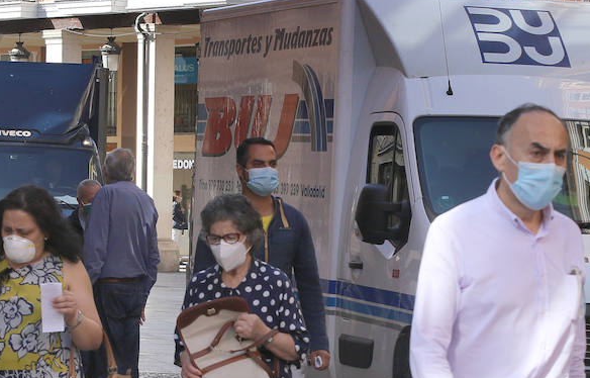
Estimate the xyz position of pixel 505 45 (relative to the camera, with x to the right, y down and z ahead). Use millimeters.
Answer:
(1492, -1013, 13545)

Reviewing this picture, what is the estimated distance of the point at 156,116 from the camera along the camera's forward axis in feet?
155

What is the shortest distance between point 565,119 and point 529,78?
48cm

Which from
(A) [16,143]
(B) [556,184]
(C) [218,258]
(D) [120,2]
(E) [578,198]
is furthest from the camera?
(D) [120,2]

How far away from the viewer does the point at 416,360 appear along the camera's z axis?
545 cm

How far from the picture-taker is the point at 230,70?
16055 millimetres

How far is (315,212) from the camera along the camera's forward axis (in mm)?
14226

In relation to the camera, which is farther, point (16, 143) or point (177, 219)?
point (177, 219)

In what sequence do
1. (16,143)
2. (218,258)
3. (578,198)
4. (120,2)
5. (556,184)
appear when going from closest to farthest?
(556,184) < (218,258) < (578,198) < (16,143) < (120,2)

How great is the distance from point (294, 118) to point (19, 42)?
123ft

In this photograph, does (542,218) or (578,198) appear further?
(578,198)

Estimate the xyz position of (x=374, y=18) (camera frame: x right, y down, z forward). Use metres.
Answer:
(0.56, -1.19, 13.44)

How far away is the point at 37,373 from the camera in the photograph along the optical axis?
7.41 m

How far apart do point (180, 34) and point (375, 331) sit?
34.7 metres

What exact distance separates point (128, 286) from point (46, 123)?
10.2 meters

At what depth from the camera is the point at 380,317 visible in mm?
13172

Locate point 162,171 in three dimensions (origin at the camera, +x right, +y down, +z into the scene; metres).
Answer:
(-3.25, -0.43, 47.24)

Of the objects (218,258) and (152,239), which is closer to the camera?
(218,258)

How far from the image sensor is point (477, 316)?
5478mm

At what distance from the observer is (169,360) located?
20876 millimetres

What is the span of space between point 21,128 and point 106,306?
10.3 metres

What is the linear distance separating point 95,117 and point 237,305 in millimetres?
16258

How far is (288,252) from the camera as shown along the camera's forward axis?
9.00 meters
